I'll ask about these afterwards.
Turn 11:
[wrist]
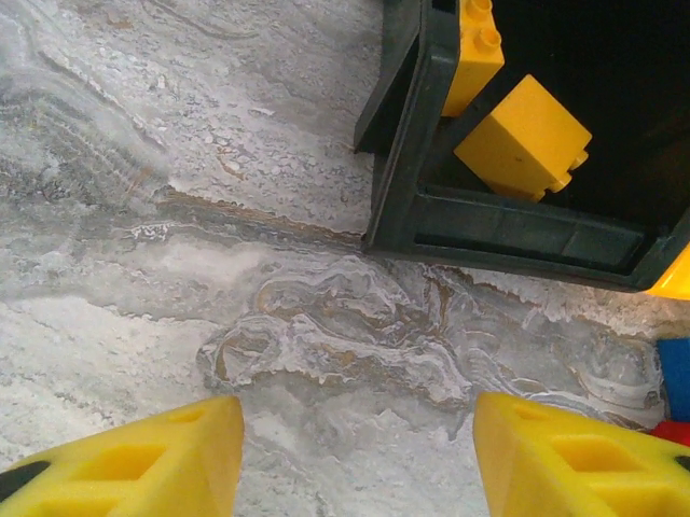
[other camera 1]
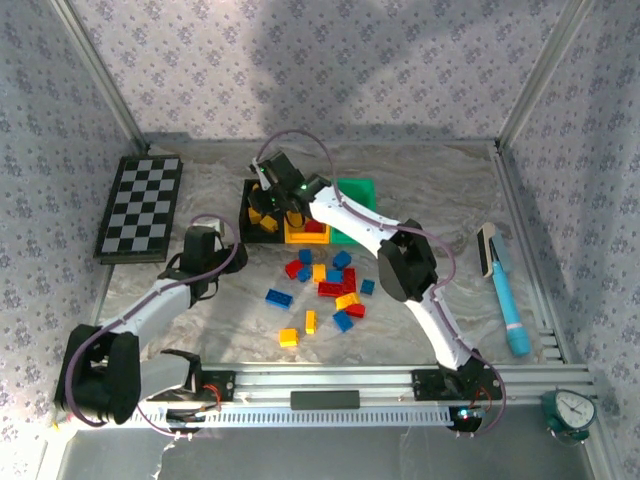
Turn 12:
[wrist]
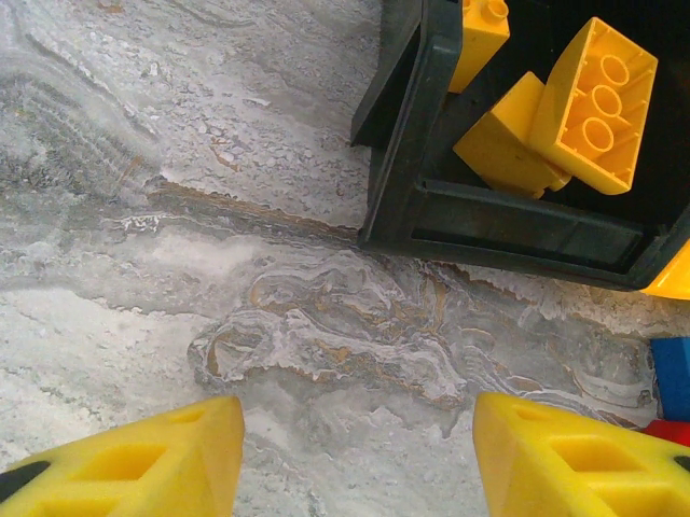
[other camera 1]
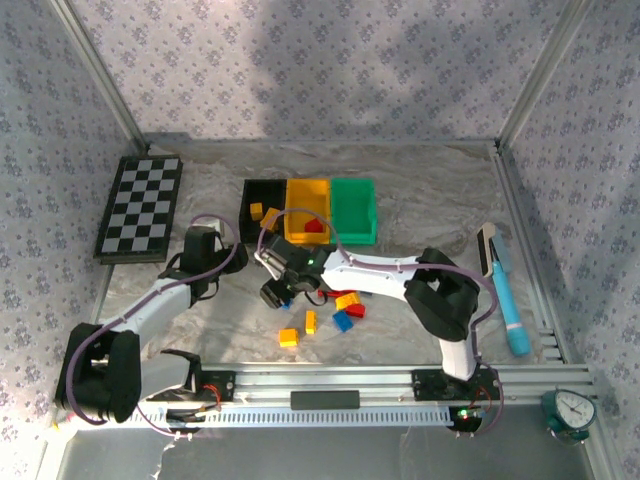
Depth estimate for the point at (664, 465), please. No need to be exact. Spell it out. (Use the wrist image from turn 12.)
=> Sixty millimetres
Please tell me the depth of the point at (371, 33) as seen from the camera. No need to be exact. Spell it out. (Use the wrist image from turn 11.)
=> Two hundred four millimetres
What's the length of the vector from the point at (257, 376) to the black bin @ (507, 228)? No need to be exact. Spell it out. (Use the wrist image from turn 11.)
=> One hundred two millimetres
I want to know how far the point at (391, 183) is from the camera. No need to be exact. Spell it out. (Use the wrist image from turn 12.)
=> One hundred twenty-six millimetres
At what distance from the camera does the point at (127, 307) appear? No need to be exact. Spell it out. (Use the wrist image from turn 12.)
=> One hundred forty-one millimetres
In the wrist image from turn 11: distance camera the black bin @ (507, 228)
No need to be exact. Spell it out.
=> One hundred forty-eight millimetres
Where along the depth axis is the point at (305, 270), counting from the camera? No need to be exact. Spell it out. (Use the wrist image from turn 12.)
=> One hundred sixty-two millimetres
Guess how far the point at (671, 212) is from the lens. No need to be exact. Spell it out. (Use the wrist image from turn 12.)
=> One hundred fifty-two millimetres
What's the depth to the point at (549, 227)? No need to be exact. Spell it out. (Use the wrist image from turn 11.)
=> One hundred fifty millimetres
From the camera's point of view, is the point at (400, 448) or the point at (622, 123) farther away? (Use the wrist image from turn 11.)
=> The point at (622, 123)
